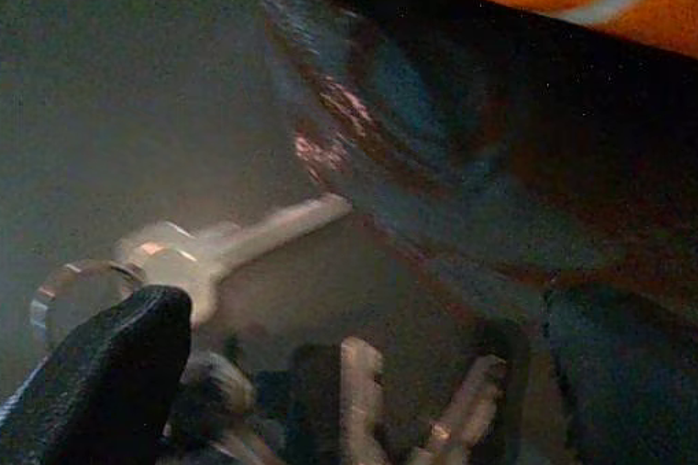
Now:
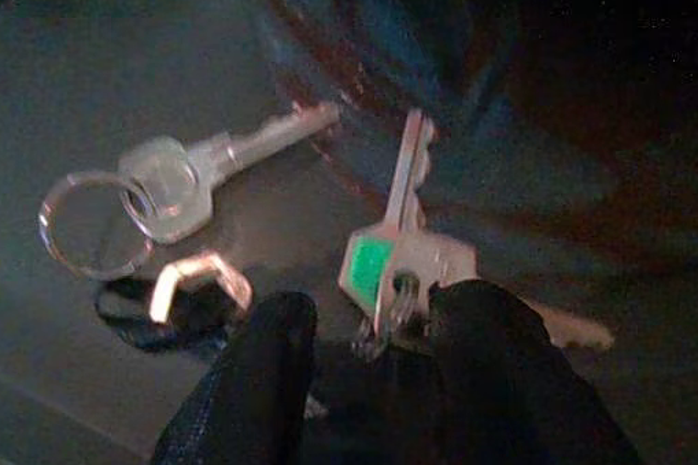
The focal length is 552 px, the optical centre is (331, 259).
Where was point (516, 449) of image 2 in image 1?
on the gripper
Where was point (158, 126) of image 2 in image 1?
[159, 204]
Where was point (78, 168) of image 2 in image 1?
[75, 244]
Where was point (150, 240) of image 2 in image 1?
hidden
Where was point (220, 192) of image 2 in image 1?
[221, 279]
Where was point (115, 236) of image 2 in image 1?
hidden
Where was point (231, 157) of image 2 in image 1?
[235, 248]
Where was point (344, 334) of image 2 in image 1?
moved
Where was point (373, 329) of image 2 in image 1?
moved
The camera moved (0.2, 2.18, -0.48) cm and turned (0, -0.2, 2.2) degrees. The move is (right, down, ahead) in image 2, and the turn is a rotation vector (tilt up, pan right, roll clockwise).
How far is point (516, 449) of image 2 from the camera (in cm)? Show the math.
In image 1: it moves with the camera, so can't triangulate
Depth ≈ 6.7 cm
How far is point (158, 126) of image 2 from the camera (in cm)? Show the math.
In image 1: (159, 204)
Lens distortion: small
Without the rotation = (159, 204) rotated by (0, 0.2, -2.2) degrees = (159, 211)
Shift in y = 211 - 126 = 85 px
Pixels from centre = 211 - 259 = -48 px
Depth = (focal length × move down - pixels from centre × move ahead) / shift = (552 × 2.18 - (-48) × (-0.48)) / 85 = (1203.36 - 23.04) / 85 = 1180.32 / 85 = 13.9 cm
